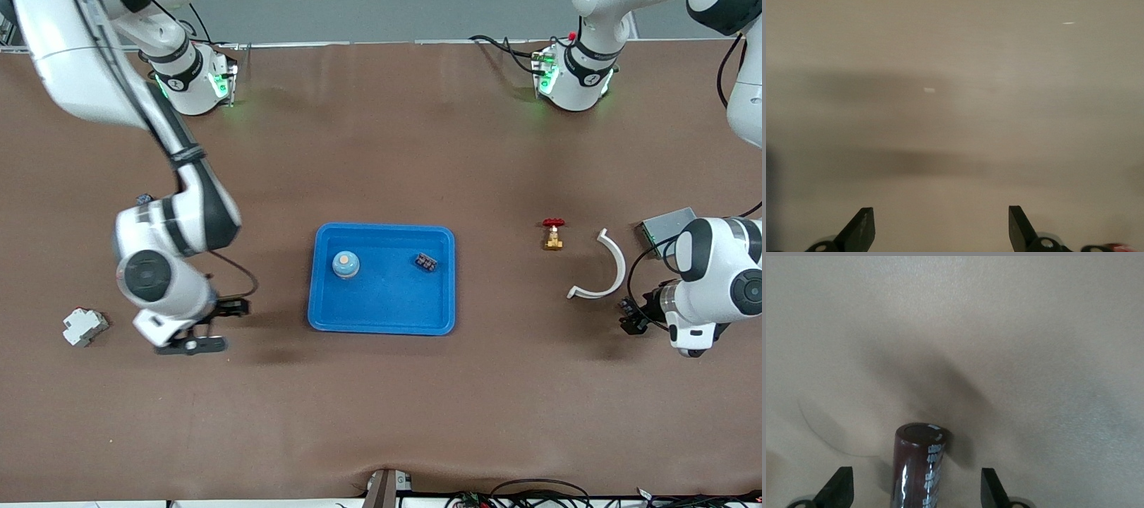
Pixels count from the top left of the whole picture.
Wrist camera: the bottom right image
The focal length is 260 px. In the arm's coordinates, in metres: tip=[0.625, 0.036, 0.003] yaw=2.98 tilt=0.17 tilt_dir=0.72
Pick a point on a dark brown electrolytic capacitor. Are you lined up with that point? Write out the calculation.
Dark brown electrolytic capacitor: at (918, 481)
Spot straight below the gripper: (916, 485)
Gap right in the picture ≈ 0.005 m
Gap up in the picture ≈ 0.014 m
Picture right, in the arm's axes = (cos(yaw), sin(yaw)) = (cos(2.98), sin(2.98)) = (-0.987, 0.161)
Picture up, in the arm's axes = (-sin(yaw), cos(yaw)) = (-0.161, -0.987)
Move = gap right × picture right + gap up × picture up = 0.005 × (-0.987, 0.161) + 0.014 × (-0.161, -0.987) = (-0.007, -0.013) m
New position = tip + move = (0.625, 0.036) + (-0.007, -0.013) = (0.618, 0.023) m
Distance to move = √((-0.007)² + (-0.013)²) = 0.015 m
Lined up (within 0.02 m)? 0.015 < 0.02, so yes
